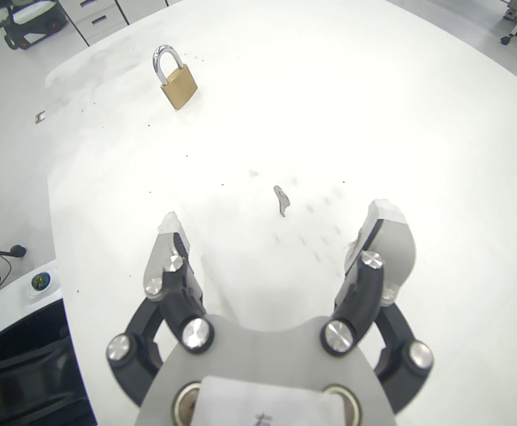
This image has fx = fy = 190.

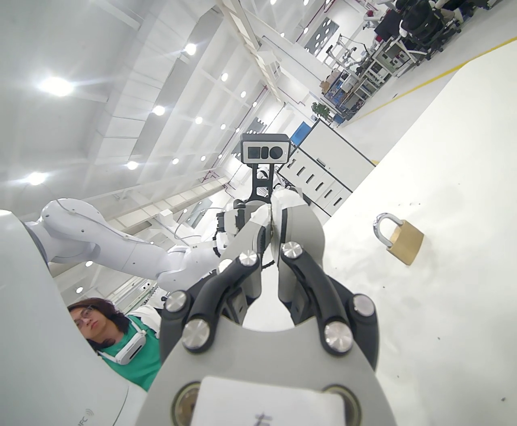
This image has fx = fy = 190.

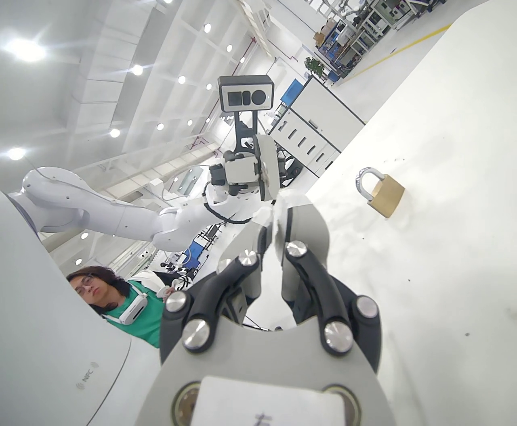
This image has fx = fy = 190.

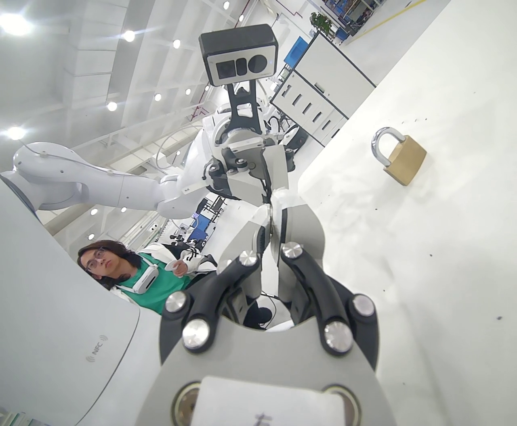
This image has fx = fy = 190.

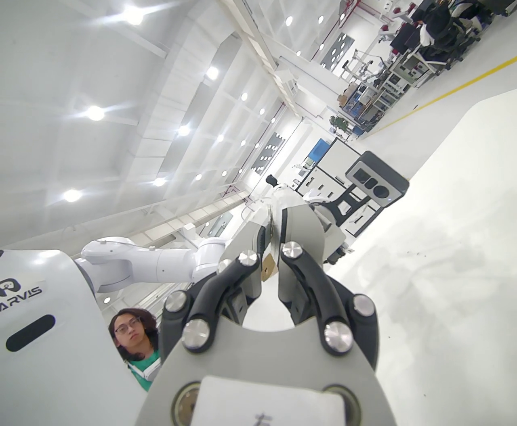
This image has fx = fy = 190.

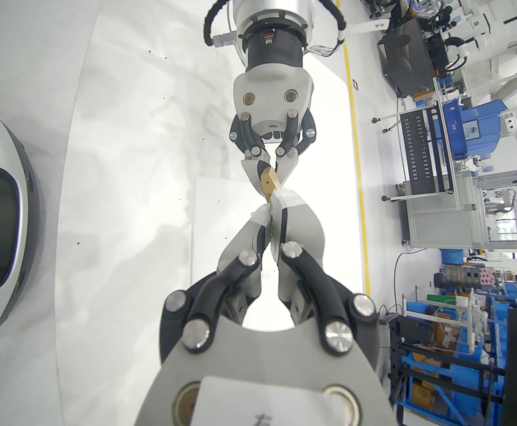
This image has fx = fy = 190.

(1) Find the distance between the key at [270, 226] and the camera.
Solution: The key at [270, 226] sits about 11.6cm away.
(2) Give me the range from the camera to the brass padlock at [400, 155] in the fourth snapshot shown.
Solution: The brass padlock at [400, 155] in the fourth snapshot shown sits about 20.2cm away.
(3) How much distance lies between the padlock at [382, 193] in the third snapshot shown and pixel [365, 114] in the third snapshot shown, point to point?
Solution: Roughly 309.0cm.
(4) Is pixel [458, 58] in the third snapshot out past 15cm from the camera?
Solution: yes
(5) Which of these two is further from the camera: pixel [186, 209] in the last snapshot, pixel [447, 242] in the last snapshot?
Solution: That would be pixel [447, 242] in the last snapshot.
